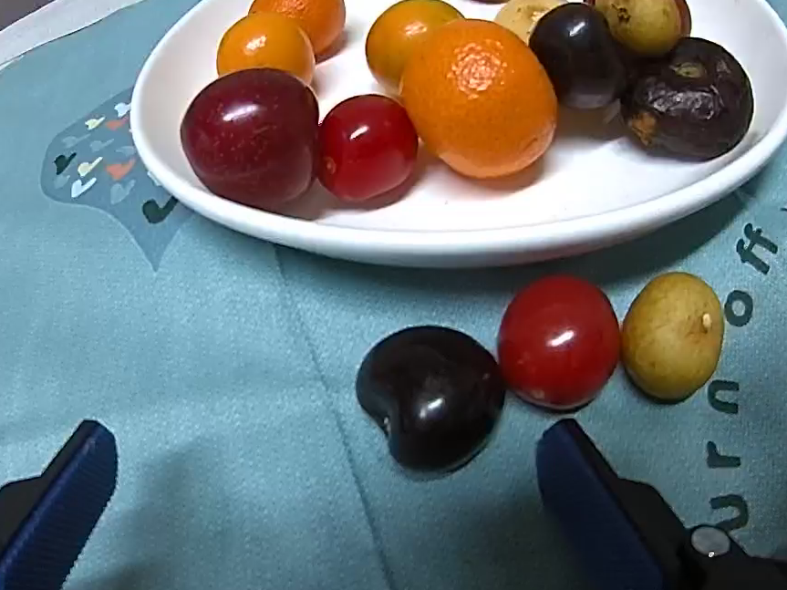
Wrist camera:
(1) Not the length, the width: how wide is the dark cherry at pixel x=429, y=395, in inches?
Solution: 1.1 inches
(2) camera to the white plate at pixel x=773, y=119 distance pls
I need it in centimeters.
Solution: 11.6 centimeters
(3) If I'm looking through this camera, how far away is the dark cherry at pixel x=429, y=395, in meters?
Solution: 0.108 meters
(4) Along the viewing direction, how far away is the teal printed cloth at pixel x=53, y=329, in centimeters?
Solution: 17.3 centimeters
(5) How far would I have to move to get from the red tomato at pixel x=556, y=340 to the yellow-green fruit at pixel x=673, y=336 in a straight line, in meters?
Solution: 0.027 meters
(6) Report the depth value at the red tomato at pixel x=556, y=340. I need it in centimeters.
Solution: 10.8 centimeters
